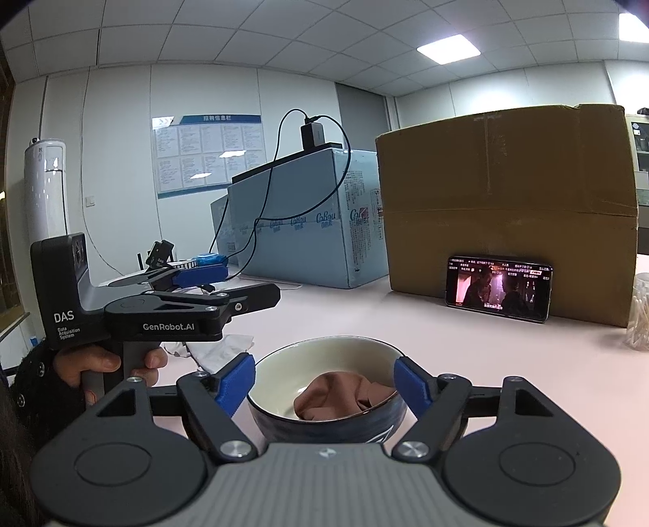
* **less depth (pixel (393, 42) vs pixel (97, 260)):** pixel (97, 260)
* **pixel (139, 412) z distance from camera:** 6 cm
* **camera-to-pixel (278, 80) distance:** 308 cm
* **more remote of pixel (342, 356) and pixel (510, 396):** pixel (342, 356)
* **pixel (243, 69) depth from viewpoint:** 276 cm
